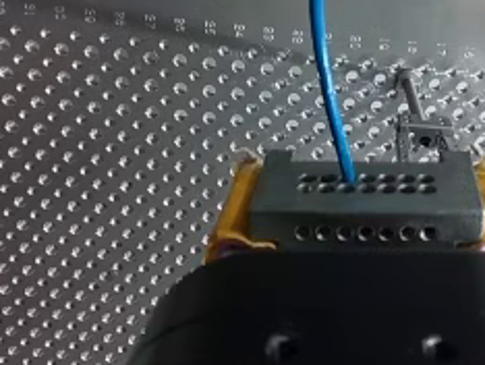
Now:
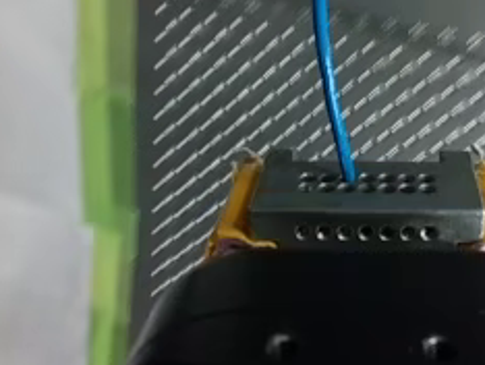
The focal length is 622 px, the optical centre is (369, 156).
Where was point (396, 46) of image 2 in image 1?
[161, 44]
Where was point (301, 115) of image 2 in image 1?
[71, 120]
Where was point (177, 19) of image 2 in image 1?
out of view
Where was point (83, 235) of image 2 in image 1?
out of view
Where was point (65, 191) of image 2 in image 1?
out of view
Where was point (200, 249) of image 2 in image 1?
out of view
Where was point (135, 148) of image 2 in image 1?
out of view
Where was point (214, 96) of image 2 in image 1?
out of view
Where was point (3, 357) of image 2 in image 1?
out of view
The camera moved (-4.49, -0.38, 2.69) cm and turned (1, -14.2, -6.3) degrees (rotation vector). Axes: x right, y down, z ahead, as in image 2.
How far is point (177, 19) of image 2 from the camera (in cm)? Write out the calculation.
Same point in image 1: out of view, so can't triangulate
Depth ≈ 48.8 cm
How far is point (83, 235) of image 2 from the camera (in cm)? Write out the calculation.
Same point in image 1: out of view, so can't triangulate
Depth ≈ 59.5 cm
